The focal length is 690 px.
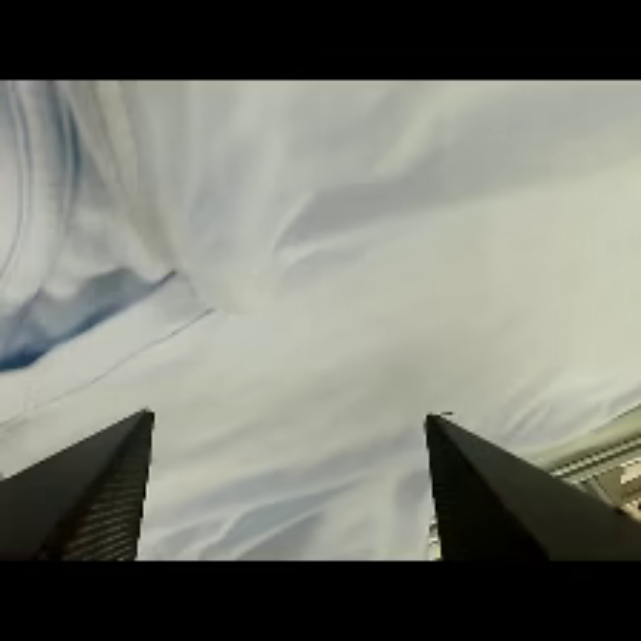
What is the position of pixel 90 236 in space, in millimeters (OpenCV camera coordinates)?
(-55, -25, 182)

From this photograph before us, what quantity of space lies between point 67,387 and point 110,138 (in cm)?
9.4

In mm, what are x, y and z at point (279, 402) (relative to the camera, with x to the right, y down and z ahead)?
(-8, 29, 285)

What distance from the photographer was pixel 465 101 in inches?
7.99

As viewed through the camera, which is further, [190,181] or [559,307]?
[559,307]

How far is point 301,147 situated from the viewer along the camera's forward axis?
0.623 ft

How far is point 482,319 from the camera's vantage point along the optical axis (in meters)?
0.306

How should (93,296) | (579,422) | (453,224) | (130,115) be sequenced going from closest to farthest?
1. (130,115)
2. (93,296)
3. (453,224)
4. (579,422)

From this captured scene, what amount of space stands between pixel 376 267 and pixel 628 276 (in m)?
0.161

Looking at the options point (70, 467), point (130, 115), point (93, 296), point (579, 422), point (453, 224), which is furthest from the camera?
point (579, 422)

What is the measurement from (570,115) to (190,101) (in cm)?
13.4

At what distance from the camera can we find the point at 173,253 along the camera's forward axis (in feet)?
0.653

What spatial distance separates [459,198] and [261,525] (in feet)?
0.712

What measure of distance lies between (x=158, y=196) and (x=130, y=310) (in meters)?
0.043

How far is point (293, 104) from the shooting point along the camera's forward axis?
17.8 cm

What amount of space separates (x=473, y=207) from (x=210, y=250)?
0.322 ft

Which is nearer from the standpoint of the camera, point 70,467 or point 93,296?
point 70,467

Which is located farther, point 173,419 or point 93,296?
point 173,419

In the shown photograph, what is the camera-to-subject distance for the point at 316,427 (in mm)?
317

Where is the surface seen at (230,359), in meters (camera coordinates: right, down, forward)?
(-0.025, 0.010, 0.249)

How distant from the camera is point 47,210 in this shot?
0.559 ft

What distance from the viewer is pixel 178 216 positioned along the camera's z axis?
0.189 meters

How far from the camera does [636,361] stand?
1.400ft
